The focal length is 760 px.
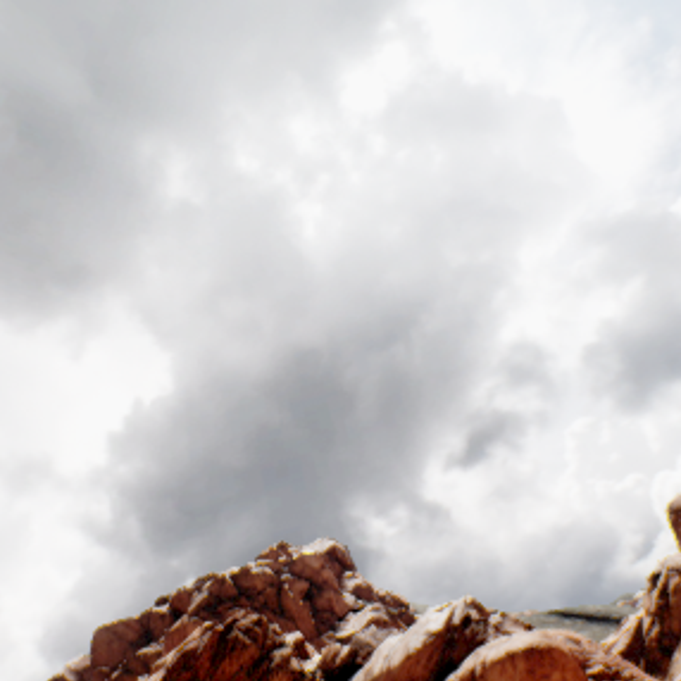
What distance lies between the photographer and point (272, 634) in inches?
2029

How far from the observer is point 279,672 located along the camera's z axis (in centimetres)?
4755

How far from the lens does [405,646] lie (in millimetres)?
40892

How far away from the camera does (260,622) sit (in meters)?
51.7

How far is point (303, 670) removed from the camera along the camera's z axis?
47891mm

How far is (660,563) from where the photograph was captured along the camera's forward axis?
3024 inches

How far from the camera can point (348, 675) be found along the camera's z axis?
47.1m

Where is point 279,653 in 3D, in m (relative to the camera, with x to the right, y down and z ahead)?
(-4.14, 18.77, 48.74)

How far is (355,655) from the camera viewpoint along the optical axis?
4811 centimetres

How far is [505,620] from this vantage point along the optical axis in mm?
39660
